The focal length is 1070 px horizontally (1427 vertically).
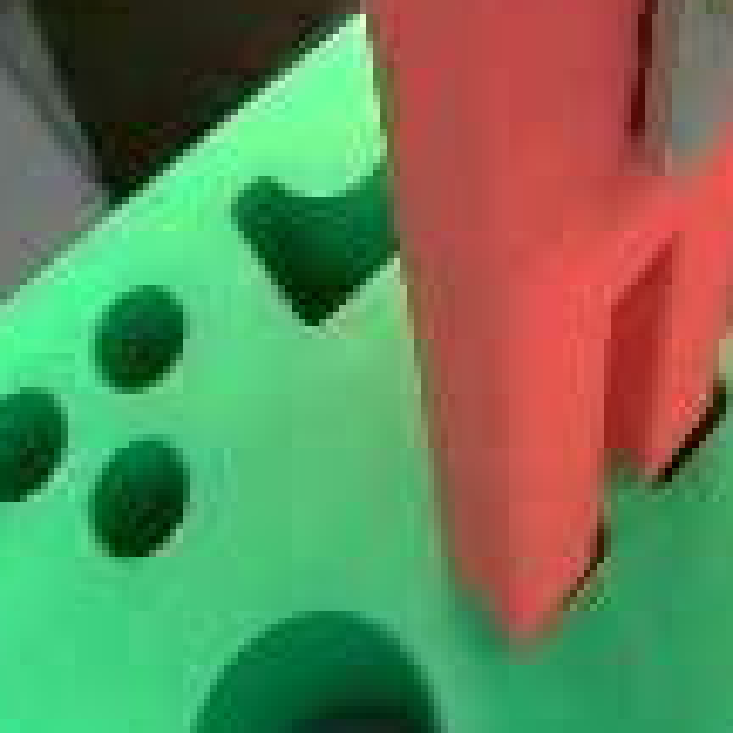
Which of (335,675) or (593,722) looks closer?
(593,722)

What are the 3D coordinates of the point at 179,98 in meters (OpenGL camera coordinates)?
(-0.057, 0.062, -0.337)

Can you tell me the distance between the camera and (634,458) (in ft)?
0.739

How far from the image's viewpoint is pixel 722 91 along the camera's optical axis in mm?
135

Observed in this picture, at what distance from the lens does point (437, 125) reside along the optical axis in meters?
0.126

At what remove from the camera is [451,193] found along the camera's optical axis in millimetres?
133

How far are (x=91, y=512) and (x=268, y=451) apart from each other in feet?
0.130

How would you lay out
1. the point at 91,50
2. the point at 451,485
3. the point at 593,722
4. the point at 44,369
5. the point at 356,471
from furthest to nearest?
the point at 91,50
the point at 44,369
the point at 356,471
the point at 593,722
the point at 451,485

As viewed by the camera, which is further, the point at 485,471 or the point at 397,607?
the point at 397,607

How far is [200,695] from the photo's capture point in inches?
9.01

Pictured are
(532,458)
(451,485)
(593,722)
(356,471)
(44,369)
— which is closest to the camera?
(532,458)

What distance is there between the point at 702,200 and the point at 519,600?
0.229 feet

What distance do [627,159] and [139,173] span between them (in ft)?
0.747

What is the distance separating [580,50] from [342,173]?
158 millimetres

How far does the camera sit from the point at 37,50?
1.197 feet

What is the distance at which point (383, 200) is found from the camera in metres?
0.283

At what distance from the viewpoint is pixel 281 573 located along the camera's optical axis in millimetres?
236

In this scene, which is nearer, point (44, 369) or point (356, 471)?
point (356, 471)

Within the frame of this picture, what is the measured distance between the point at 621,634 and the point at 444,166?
0.115 metres

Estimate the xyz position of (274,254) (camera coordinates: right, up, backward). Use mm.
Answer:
(-24, 23, -295)

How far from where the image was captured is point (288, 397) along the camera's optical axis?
9.92 inches

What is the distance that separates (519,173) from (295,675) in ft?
0.481

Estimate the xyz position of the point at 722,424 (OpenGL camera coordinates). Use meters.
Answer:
(0.080, -0.010, -0.233)
